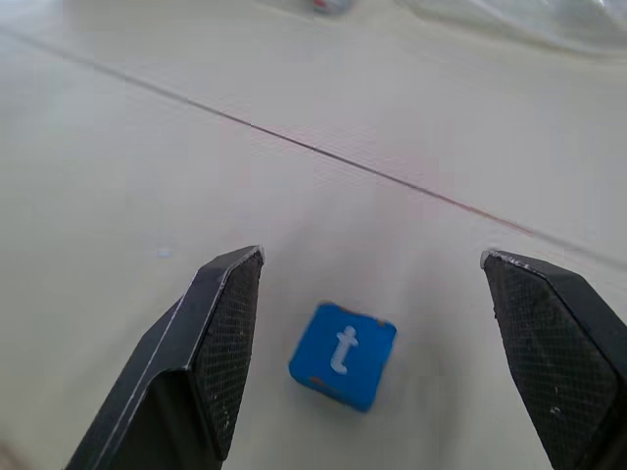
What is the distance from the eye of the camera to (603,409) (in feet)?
0.188

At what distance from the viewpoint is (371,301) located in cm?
14.6

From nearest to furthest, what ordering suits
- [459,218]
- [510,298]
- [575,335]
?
[575,335] → [510,298] → [459,218]

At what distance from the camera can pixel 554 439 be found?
6.7 cm

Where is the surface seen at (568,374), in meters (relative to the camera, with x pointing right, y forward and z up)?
(0.043, 0.064, -0.023)

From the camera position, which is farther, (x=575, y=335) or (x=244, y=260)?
(x=244, y=260)

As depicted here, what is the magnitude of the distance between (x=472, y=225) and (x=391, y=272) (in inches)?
1.98

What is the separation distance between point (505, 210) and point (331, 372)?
0.119m

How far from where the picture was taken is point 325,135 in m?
0.220

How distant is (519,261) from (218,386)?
0.221 ft

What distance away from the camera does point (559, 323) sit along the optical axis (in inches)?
2.67

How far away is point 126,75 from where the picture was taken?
0.871ft

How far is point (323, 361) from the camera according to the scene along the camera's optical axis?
123mm

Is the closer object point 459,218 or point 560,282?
point 560,282

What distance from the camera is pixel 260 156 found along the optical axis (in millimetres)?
208

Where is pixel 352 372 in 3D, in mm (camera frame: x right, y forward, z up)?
(14, 121, -43)

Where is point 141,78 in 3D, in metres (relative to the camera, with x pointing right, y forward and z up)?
(-0.114, 0.262, 0.106)

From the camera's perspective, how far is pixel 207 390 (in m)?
0.062

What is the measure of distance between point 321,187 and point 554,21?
0.805 ft

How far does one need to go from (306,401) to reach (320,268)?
2.04 inches

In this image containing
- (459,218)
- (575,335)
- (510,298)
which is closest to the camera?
(575,335)

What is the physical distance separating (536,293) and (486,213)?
0.114 m

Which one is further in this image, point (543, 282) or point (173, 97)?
point (173, 97)
